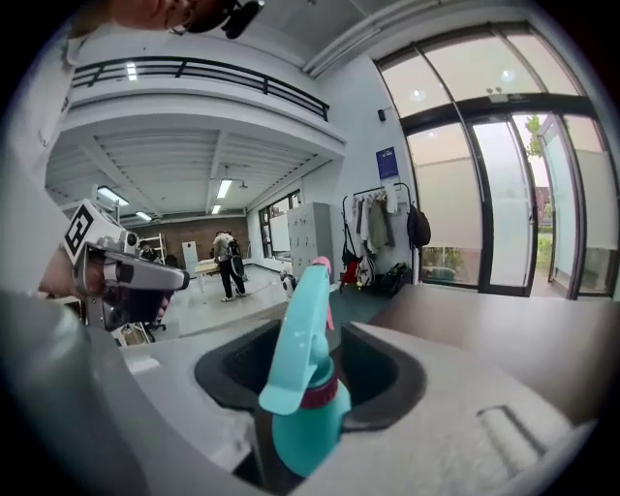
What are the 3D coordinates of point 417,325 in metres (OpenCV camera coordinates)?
(0.229, 0.162, 0.261)

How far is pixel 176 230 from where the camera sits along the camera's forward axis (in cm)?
410.9

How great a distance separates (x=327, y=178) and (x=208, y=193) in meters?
3.006

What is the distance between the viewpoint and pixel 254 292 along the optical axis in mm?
3250

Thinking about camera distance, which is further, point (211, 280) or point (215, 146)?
point (211, 280)

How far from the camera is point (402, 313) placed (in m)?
0.322

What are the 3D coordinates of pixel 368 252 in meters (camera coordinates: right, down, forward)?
(0.822, 0.011, 2.054)

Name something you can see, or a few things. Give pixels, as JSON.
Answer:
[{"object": "bottle", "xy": [305, 388]}]

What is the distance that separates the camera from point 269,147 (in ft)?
7.021

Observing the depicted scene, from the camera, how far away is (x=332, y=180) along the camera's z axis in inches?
99.68

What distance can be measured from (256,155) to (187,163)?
1265mm

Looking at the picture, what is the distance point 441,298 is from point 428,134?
2.465 meters

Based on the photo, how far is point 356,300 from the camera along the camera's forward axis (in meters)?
1.910

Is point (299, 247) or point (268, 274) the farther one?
point (268, 274)

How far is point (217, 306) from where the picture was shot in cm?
251.3

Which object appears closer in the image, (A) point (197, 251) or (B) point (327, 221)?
(B) point (327, 221)

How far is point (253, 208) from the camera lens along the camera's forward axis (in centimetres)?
540.7

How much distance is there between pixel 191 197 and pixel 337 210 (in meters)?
4.067
